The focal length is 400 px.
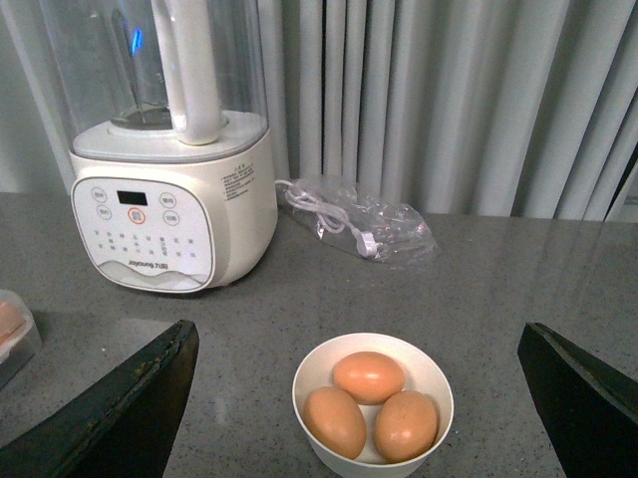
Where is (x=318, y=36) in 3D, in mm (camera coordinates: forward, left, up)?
(531, 2, 280)

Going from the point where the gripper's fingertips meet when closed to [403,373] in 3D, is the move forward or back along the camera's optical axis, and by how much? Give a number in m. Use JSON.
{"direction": "forward", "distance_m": 0.224}

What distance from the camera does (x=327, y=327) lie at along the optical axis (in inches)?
16.56

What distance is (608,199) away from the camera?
62.9cm

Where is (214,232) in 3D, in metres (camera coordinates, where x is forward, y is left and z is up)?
(0.392, 0.104, 0.012)

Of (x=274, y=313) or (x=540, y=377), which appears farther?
(x=274, y=313)

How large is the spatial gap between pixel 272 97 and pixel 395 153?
204mm

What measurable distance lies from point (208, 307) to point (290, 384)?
14.4 centimetres

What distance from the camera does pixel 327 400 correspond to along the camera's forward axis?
29.4 cm

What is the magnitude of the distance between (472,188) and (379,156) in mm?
178

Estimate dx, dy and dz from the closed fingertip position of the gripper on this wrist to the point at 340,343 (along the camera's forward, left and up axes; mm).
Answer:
(241, -10, -62)

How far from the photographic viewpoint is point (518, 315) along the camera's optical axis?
442mm

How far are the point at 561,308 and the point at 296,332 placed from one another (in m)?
0.306

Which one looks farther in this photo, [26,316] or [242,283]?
[242,283]

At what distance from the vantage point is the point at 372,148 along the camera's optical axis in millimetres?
614

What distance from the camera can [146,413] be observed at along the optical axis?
7.7 cm

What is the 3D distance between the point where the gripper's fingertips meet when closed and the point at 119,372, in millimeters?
53

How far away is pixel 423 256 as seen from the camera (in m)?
0.532

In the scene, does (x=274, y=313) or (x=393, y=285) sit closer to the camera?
(x=274, y=313)

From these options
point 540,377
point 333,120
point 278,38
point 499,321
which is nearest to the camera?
point 540,377

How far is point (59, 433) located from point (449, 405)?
0.906 ft

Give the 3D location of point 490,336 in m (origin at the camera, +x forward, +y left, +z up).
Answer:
(0.411, -0.178, -0.095)

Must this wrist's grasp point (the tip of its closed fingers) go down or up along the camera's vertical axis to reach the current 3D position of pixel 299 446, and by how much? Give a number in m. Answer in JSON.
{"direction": "down", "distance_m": 0.134}

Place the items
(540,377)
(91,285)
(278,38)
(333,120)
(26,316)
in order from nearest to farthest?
(540,377)
(26,316)
(91,285)
(278,38)
(333,120)

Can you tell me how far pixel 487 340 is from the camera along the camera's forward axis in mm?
407

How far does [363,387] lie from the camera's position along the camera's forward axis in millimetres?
312

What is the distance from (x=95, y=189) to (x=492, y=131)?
1.808 feet
